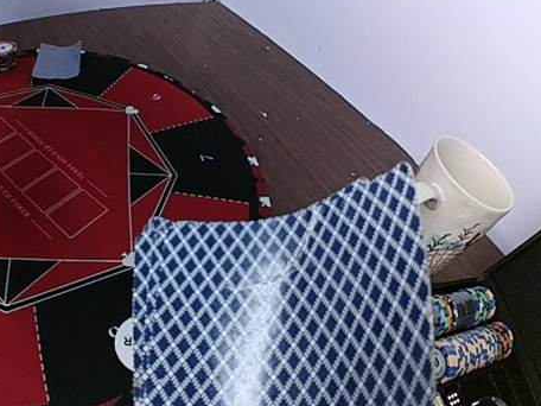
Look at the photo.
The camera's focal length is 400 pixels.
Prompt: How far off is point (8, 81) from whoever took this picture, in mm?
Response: Roughly 407 millimetres.

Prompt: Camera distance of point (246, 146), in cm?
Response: Looks like 46.0 centimetres.

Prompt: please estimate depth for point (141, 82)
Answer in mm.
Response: Its depth is about 483 millimetres.

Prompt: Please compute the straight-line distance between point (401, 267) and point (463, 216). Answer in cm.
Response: I'd say 27.2 centimetres.

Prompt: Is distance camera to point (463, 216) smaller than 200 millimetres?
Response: Nope.

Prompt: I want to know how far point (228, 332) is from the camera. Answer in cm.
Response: Roughly 7.4 centimetres from the viewpoint.

